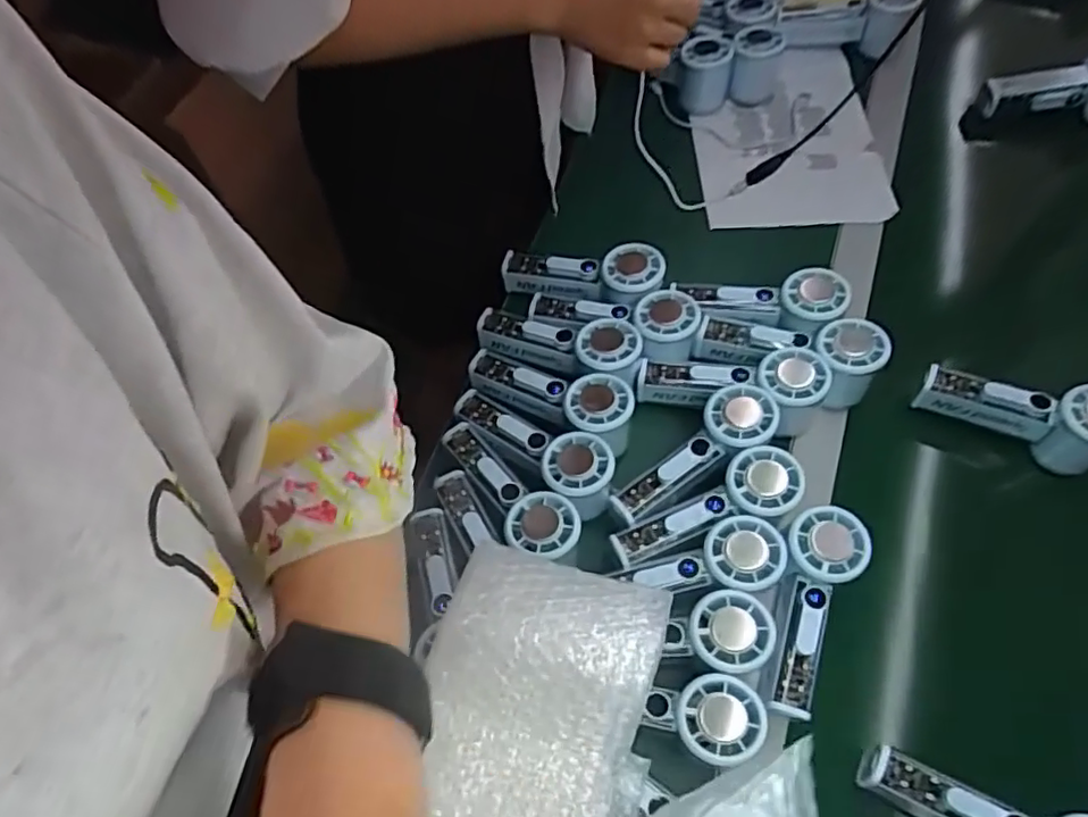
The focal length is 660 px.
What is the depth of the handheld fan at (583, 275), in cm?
62.5
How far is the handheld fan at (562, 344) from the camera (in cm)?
59.8
